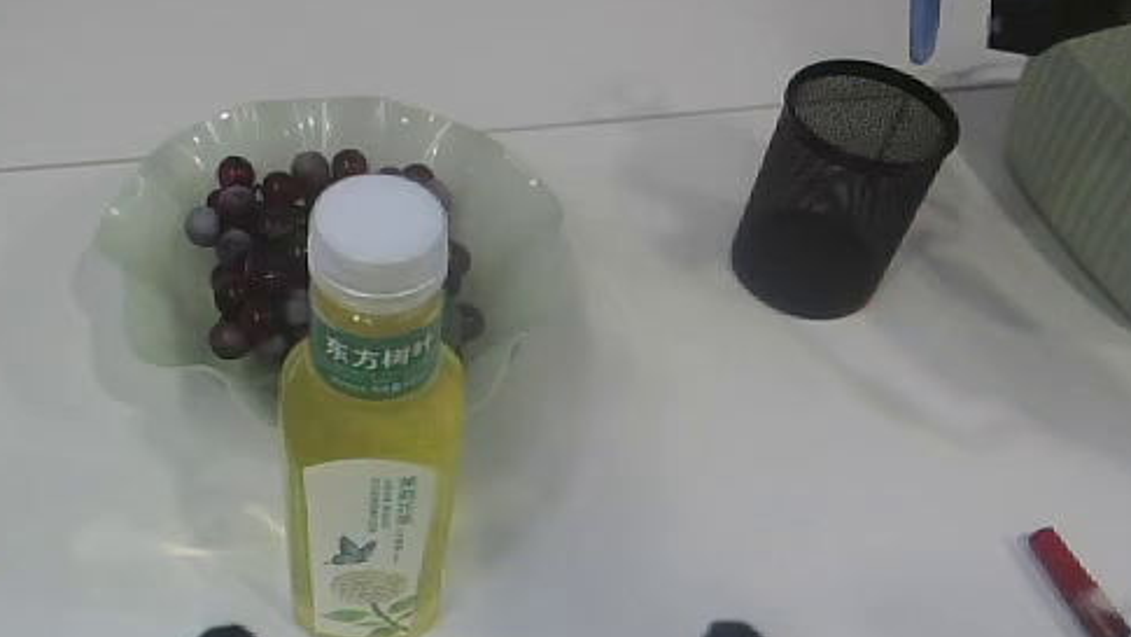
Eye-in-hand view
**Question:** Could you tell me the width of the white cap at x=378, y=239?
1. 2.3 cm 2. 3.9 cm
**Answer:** 2

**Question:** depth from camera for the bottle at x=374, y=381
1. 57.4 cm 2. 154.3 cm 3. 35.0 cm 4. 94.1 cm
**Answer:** 3

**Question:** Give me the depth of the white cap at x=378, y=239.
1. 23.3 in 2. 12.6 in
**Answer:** 2

